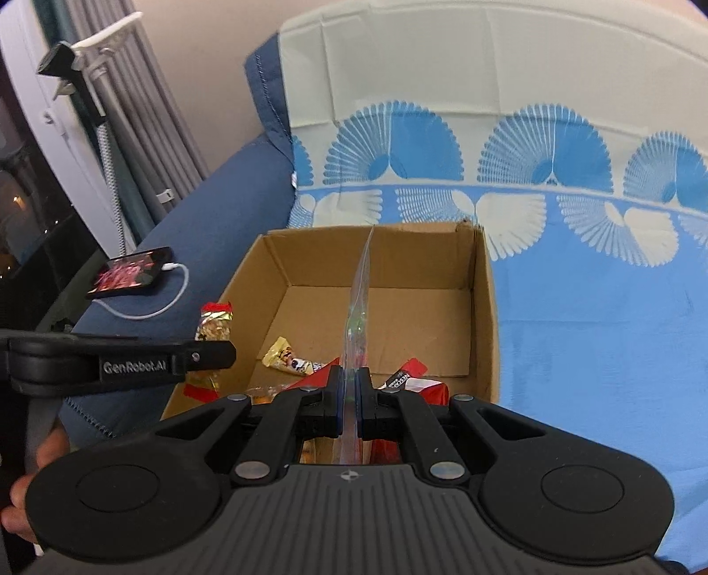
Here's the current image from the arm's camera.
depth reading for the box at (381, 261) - 423 millimeters.
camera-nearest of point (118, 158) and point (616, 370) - Point (616, 370).
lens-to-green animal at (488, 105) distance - Not in this picture.
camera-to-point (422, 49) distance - 457 millimeters.
